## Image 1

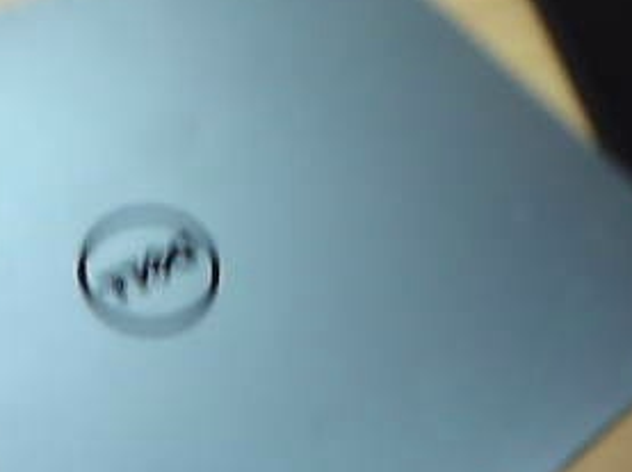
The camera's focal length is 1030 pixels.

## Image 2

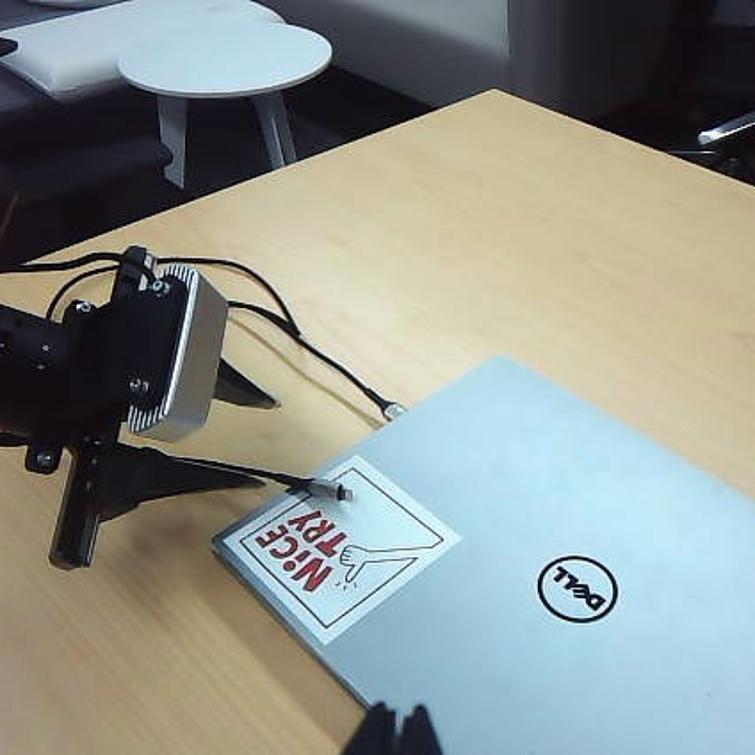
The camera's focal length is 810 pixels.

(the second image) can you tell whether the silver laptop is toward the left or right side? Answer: Right
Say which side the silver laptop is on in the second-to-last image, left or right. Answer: Left
